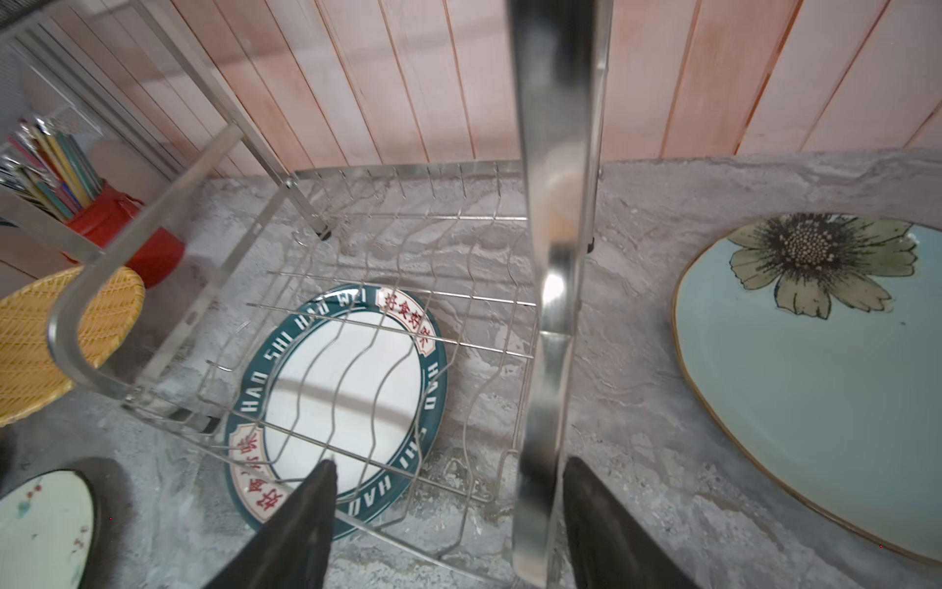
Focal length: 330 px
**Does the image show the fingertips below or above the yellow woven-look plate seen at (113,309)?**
Below

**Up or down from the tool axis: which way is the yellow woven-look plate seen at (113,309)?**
down

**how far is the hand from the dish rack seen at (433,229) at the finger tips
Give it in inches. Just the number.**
11.9

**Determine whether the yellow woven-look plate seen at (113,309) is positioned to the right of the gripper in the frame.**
No

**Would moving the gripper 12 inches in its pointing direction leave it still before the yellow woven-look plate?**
No

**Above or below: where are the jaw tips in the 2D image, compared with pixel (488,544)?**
Above

